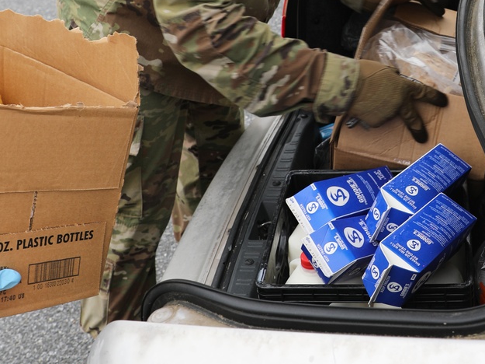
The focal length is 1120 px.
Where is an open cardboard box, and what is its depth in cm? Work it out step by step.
Position in the image: (394, 130)
Edge pixels: (401, 165), (422, 6)
Span in pixels = sqrt((422 - 401)^2 + (165 - 6)^2) = 160 px
True span ≈ 28.5 cm
Distance = focal length * true span / span in pixels = 1120 * 28.5 / 160 = 199.5 cm
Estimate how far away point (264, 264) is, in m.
1.725
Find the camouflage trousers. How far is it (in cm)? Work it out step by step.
Position in the image: (157, 197)
Edge pixels: (95, 334), (199, 106)
Span in pixels = sqrt((199 - 95)^2 + (334 - 106)^2) = 251 px
True span ≈ 53.1 cm
Distance = focal length * true span / span in pixels = 1120 * 53.1 / 251 = 236.9 cm
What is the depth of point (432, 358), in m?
1.358
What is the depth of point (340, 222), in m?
1.760
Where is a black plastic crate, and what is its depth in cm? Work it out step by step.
Position in the image: (351, 288)
Edge pixels: (275, 239), (472, 293)
Span in pixels = sqrt((472 - 275)^2 + (293 - 239)^2) = 204 px
True span ≈ 30.5 cm
Distance = focal length * true span / span in pixels = 1120 * 30.5 / 204 = 167.5 cm
